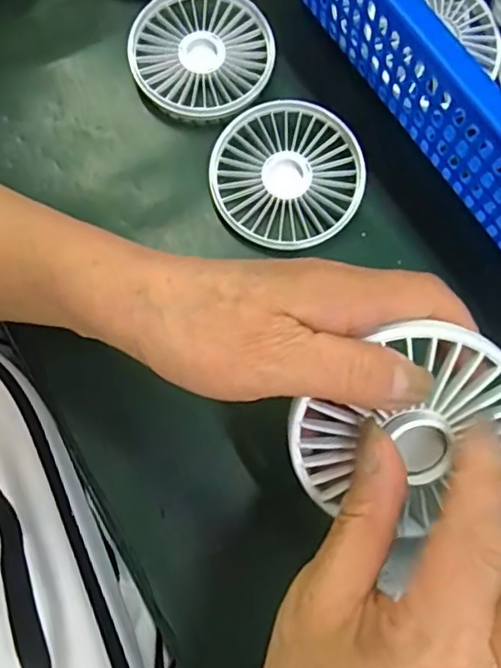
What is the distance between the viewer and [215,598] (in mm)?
305

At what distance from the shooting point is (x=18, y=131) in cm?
34.1

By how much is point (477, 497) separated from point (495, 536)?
0.036 ft

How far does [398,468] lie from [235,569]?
142 mm

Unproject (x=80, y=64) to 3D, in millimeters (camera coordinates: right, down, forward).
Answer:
(-108, -171, 354)

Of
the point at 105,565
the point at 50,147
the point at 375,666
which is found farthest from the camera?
the point at 50,147

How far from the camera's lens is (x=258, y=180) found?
33.8 cm

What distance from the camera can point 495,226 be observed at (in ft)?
1.071

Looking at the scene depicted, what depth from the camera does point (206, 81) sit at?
13.82 inches

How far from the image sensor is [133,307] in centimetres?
19.5

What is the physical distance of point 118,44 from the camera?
0.353 m

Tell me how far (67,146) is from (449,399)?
10.38 inches

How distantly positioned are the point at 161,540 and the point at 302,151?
228 millimetres

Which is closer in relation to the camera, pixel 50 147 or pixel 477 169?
pixel 477 169

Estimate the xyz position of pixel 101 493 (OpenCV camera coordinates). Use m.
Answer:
(-0.076, 0.080, 0.305)

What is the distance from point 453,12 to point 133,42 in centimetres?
20.2

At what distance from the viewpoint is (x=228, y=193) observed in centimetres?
33.9

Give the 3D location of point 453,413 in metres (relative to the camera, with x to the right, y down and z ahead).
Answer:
(0.072, 0.028, 0.213)

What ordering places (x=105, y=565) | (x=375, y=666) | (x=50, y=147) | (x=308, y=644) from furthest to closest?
(x=50, y=147) > (x=105, y=565) > (x=308, y=644) > (x=375, y=666)

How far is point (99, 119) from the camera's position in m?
0.349

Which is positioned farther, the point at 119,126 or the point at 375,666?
the point at 119,126

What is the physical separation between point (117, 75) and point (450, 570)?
0.321 meters

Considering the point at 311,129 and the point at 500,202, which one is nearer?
the point at 500,202
